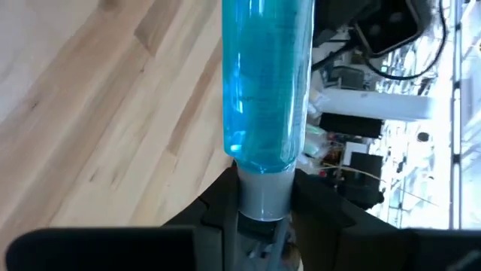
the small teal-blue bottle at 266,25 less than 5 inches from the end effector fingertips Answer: yes
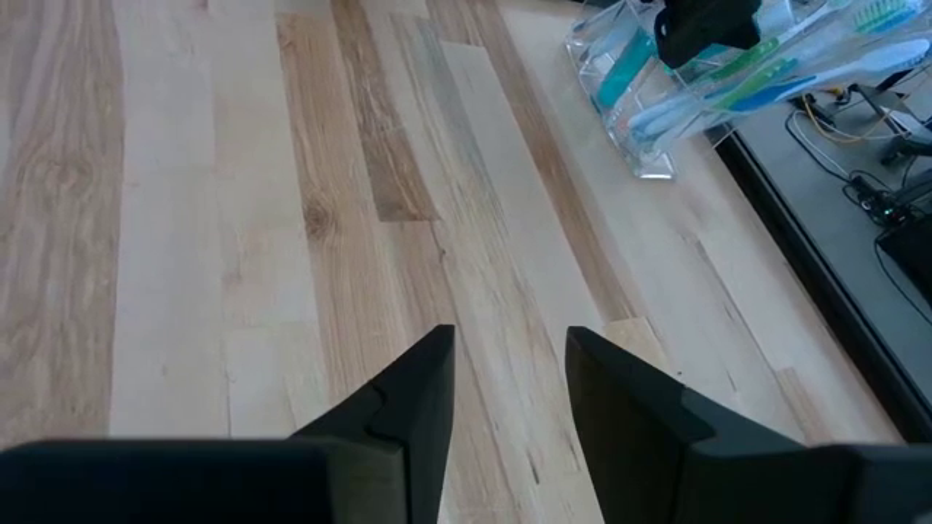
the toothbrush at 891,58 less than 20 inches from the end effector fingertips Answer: yes
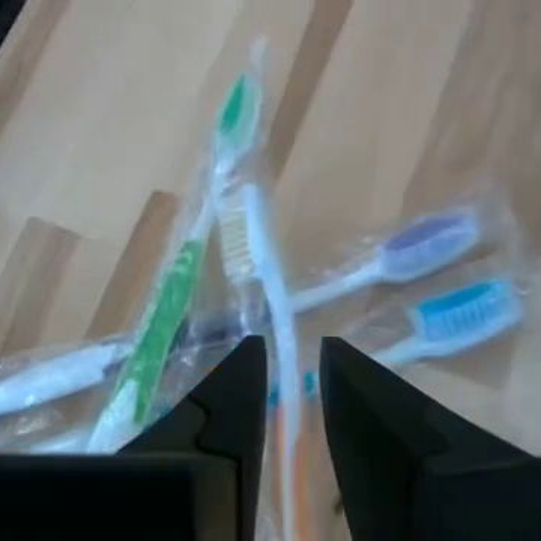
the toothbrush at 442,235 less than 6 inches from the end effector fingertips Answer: yes
